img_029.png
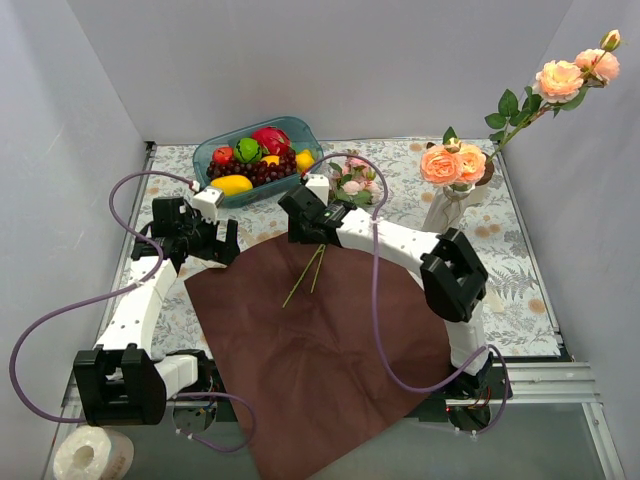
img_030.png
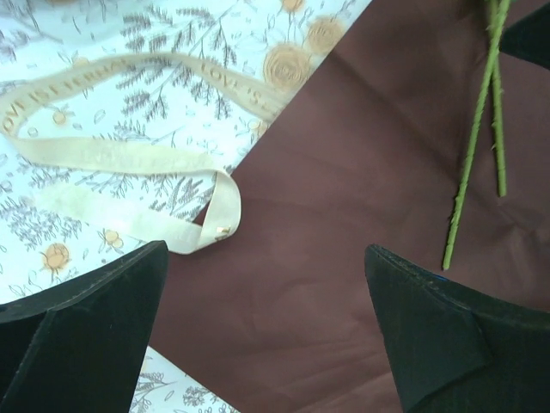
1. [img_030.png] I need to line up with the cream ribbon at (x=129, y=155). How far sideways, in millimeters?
Left by 107 mm.
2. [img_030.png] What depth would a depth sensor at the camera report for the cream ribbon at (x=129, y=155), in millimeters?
260 mm.
